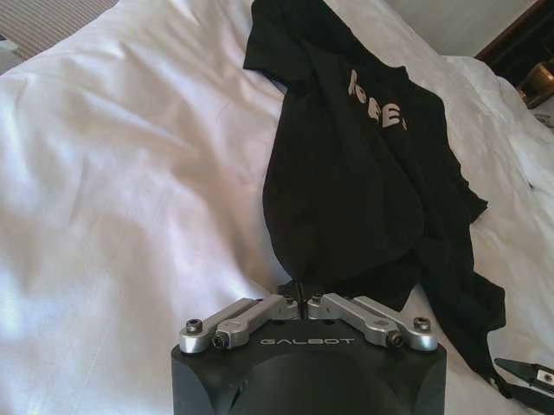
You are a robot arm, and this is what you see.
How far are the surface at 533,13 and the shirt near 363,173 from each other?
3.689 meters.

How far are the surface at 355,119 and the surface at 254,254 from each other?
0.273 meters.

How far are the surface at 430,59 and the surface at 347,149 from each other?
1.060 meters.

How far are the surface at 465,30 and the surface at 130,126 from each other?
3.847 meters.

is the shirt near 363,173 nearer to camera compared to the surface at 533,13
(Y/N)
Y.

Guess how far the surface at 130,126 is from the lens.
0.278 meters.

